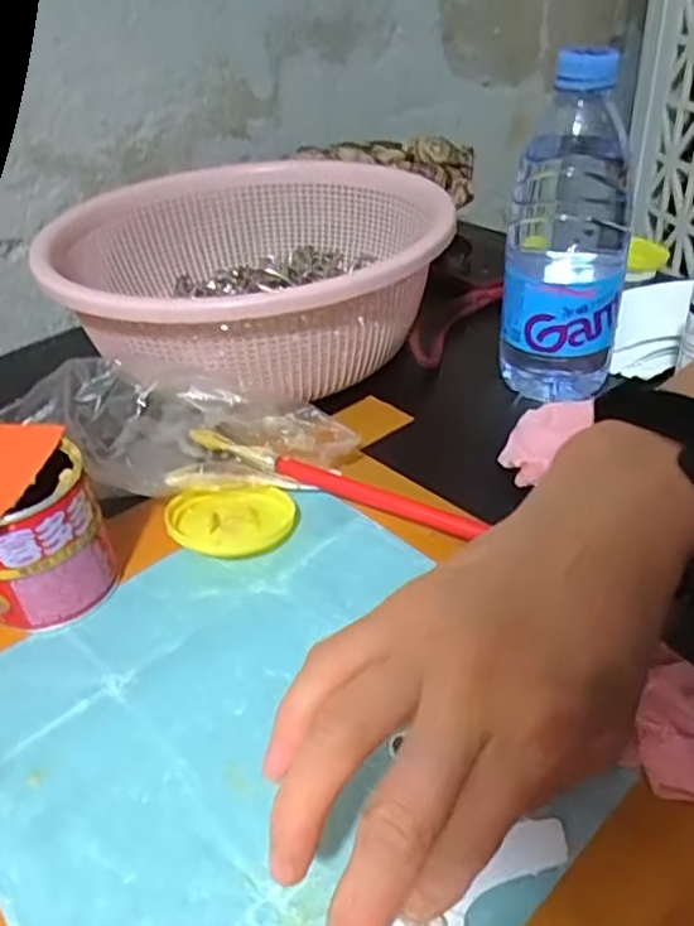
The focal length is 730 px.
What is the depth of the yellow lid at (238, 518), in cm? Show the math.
Endpoints: (165, 526), (298, 516)
Physical size ≈ 7.1 cm
Size in pixels = √((298 - 165)² + (526 - 516)²) = 133 px
Depth = focal length · physical size / size in pixels = 730 · 7.1 / 133 = 39.0 cm
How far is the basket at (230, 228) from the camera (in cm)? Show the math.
Endpoints: (36, 236), (418, 309)
Physical size ≈ 28.2 cm
Size in pixels = √((418 - 36)² + (309 - 236)²) = 389 px
Depth = focal length · physical size / size in pixels = 730 · 28.2 / 389 = 52.9 cm
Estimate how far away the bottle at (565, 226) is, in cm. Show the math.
Endpoints: (585, 47), (553, 401)
Physical size ≈ 21.3 cm
Size in pixels = √((585 - 553)² + (401 - 47)²) = 355 px
Depth = focal length · physical size / size in pixels = 730 · 21.3 / 355 = 43.8 cm
